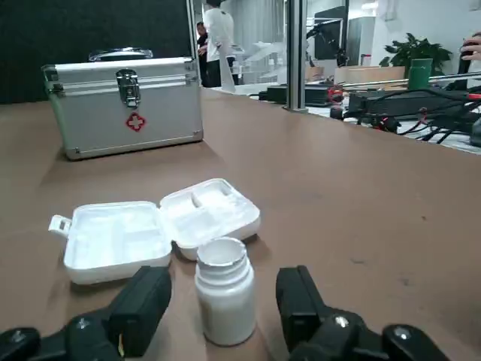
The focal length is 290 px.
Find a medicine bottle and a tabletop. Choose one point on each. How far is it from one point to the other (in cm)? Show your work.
Medicine bottle: at (222, 289), depth ~ 14.9 cm
Tabletop: at (361, 210), depth ~ 29.7 cm
Offset in the image plane ~ 13.5 cm
Depth offset = 29.7 - 14.9 = 14.8 cm
Total distance = sqrt(offset in the image plane**2 + depth offset**2) = sqrt(13.5**2 + 14.8**2) = 20.0 cm
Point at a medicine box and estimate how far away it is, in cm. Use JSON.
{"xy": [154, 229], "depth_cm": 25.9}
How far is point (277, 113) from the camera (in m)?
0.83
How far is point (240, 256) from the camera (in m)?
0.15
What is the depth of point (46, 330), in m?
0.18
